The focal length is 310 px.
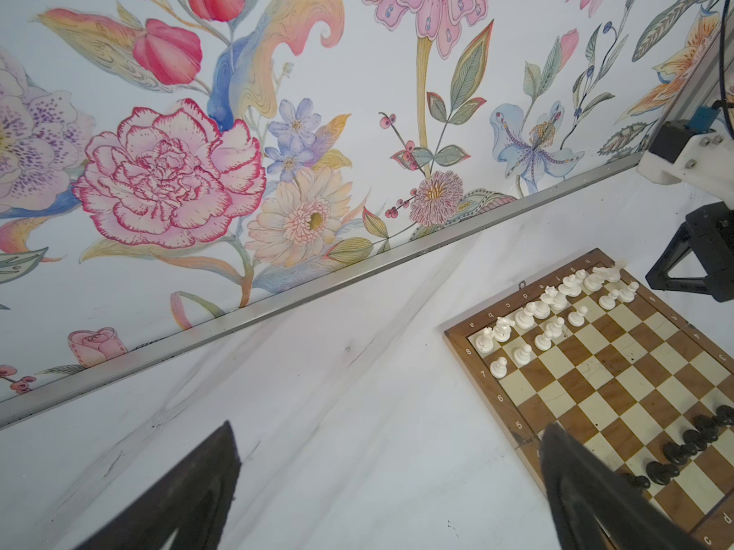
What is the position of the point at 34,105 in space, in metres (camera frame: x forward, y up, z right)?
(0.231, 0.111, -0.230)

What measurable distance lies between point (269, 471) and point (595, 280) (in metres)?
0.392

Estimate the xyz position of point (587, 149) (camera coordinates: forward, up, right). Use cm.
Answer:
(50.1, 20.3, 38.3)

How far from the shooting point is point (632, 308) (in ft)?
1.076

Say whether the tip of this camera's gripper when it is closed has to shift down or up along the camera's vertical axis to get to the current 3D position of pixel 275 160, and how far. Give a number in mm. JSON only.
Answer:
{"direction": "up", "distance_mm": 158}

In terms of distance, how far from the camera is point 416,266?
0.413 meters

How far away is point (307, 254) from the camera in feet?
1.355

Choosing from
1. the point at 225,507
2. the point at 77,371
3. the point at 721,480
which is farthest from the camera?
the point at 77,371

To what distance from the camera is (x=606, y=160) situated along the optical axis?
530 millimetres

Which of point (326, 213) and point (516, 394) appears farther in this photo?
point (326, 213)

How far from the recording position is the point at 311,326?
0.376m

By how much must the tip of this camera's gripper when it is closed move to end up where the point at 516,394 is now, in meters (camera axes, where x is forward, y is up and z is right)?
(0.195, -0.059, 0.139)

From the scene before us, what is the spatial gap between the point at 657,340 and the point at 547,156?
0.304m

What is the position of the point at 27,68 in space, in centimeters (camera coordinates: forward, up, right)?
(21.8, 12.7, -22.2)

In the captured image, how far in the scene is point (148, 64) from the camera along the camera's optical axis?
23.8 cm

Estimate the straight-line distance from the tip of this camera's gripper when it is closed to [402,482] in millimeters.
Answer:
220

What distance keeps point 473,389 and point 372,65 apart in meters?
0.318

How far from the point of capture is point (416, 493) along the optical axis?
0.270 meters

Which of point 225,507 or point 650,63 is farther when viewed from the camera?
point 650,63

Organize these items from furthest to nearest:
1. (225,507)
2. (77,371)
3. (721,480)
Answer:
(77,371) > (721,480) > (225,507)

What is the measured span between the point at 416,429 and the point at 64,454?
1.110 feet

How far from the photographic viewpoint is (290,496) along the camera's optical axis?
0.281 metres

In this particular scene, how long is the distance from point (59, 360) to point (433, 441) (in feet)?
1.386

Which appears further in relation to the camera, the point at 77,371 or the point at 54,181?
the point at 77,371

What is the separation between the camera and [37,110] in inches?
9.20

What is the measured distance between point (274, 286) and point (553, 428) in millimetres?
383

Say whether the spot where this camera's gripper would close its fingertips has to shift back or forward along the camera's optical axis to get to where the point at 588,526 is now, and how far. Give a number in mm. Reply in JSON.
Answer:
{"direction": "back", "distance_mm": 19}
